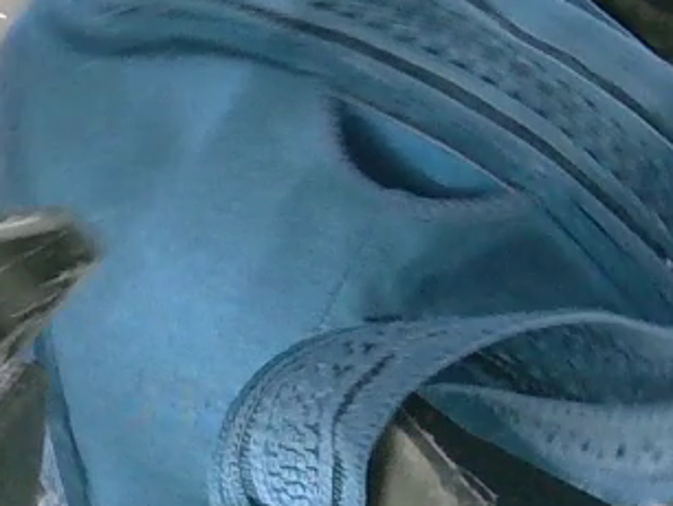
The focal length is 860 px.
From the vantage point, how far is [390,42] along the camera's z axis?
0.463ft

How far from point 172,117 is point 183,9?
19mm

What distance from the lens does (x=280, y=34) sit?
14.5 cm

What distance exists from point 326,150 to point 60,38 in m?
0.055

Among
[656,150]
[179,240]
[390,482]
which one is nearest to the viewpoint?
[390,482]

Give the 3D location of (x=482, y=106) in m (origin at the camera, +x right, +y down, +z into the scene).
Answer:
(0.022, -0.023, 0.140)

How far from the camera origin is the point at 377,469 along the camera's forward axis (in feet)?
0.402

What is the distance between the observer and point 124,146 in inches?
6.23

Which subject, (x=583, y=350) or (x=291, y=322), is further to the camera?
(x=291, y=322)

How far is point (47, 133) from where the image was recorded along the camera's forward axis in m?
0.161

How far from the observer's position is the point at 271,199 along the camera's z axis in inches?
5.96

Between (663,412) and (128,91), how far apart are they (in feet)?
0.334

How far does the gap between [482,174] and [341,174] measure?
0.023 metres

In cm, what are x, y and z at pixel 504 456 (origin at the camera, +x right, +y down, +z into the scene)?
(1.9, 2.3, 10.3)

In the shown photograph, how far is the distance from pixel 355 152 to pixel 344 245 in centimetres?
1.6

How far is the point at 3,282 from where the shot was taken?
128mm

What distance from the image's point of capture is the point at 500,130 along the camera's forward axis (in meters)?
0.140

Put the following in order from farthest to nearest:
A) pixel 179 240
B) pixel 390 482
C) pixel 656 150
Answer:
pixel 179 240 > pixel 656 150 > pixel 390 482

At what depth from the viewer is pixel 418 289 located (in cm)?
14.5

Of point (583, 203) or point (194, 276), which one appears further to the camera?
point (194, 276)

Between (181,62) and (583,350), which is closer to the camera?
(583,350)

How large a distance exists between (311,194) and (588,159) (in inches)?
1.72

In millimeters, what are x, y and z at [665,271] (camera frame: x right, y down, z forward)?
(48, 3, 136)
